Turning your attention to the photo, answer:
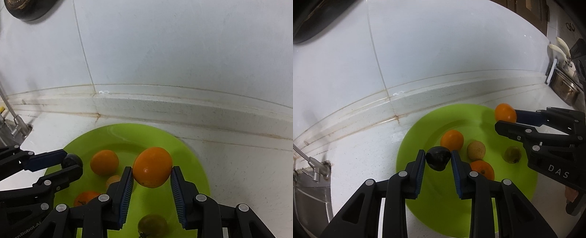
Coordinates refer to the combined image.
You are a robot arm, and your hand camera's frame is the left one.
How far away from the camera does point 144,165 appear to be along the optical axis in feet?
0.343

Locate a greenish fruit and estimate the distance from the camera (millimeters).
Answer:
(152, 227), 104 millimeters

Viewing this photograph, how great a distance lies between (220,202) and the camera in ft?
0.441

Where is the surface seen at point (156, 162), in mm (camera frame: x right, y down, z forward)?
(7, 32, 104)

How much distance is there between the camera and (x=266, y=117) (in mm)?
178

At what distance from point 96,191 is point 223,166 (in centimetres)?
17.2

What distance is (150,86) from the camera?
0.744 ft

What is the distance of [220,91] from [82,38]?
0.764 ft

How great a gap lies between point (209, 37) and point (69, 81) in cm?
26.2

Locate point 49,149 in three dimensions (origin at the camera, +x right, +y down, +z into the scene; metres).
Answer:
(-0.184, 0.053, 0.227)

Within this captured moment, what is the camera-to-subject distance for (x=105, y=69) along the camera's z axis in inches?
8.92

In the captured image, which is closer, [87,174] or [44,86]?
[87,174]

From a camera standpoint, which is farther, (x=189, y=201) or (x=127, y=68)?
(x=127, y=68)

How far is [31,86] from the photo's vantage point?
304 millimetres

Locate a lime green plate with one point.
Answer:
(93, 139)

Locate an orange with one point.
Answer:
(152, 166)

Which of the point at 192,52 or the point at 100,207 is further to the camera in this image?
the point at 192,52

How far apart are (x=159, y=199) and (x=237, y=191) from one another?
0.101 m

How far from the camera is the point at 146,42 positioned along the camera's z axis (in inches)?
7.16

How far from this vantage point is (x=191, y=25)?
0.149m
